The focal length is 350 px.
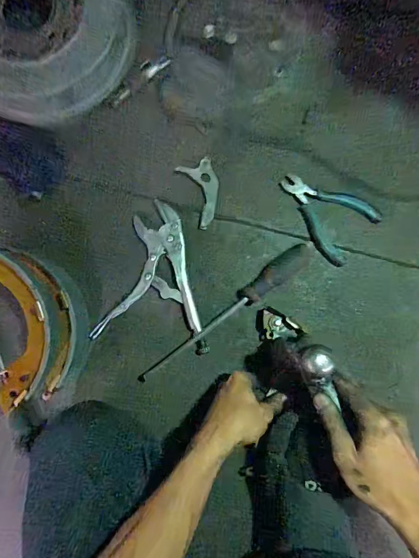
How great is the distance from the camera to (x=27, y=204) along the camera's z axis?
527 mm

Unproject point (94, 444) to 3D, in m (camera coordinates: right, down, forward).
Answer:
(-0.139, 0.200, 0.419)

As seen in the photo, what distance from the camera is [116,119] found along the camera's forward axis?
552 mm

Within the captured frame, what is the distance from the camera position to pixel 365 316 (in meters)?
0.515

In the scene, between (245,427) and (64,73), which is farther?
(64,73)

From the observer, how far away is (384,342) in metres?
0.511

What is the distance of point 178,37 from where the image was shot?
1.844 ft

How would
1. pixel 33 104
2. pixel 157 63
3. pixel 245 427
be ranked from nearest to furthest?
1. pixel 245 427
2. pixel 33 104
3. pixel 157 63

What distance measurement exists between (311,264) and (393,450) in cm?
26.7

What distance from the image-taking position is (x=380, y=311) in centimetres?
51.6

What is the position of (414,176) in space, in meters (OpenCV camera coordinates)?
(0.301, -0.151, 0.510)

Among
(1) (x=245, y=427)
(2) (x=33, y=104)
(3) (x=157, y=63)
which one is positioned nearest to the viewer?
(1) (x=245, y=427)

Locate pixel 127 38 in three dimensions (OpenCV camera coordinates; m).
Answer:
(-0.122, -0.361, 0.522)

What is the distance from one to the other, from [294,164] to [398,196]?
0.524ft

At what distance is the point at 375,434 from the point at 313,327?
192 millimetres

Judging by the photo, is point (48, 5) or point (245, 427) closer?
point (245, 427)

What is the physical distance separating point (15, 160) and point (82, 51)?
18.7 centimetres

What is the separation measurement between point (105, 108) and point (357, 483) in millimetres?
598

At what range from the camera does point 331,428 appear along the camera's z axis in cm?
36.2

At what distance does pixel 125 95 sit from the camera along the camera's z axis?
0.551 meters

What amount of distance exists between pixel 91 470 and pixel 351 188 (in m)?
0.514

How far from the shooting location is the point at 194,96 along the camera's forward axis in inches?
21.82

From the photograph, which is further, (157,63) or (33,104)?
(157,63)
